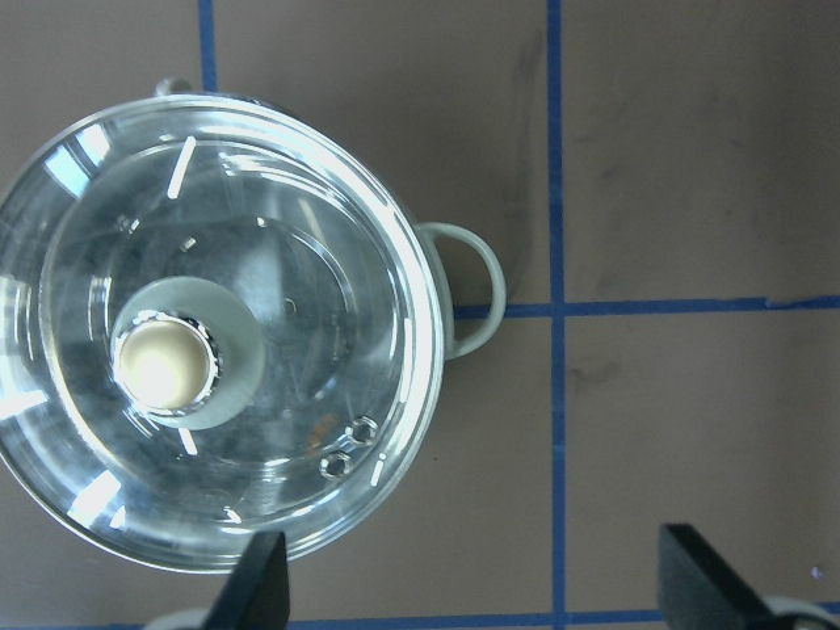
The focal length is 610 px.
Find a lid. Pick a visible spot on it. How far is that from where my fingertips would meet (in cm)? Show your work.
Where the fingertips would meet: at (469, 538), depth ≈ 16.0 cm
Lid: at (223, 340), depth ≈ 26.2 cm
Forward = object depth − fingertip depth = 26.2 − 16.0 = 10.2 cm
Right of the fingertips ≈ -9.9 cm
Down from the fingertips ≈ -4.7 cm
Straight-line distance = √(forward² + right² + down²) = √(10.2² + (-9.9)² + (-4.7)²) = 15.0 cm
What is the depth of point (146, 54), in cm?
41.7
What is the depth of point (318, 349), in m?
0.376
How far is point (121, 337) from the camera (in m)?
0.249
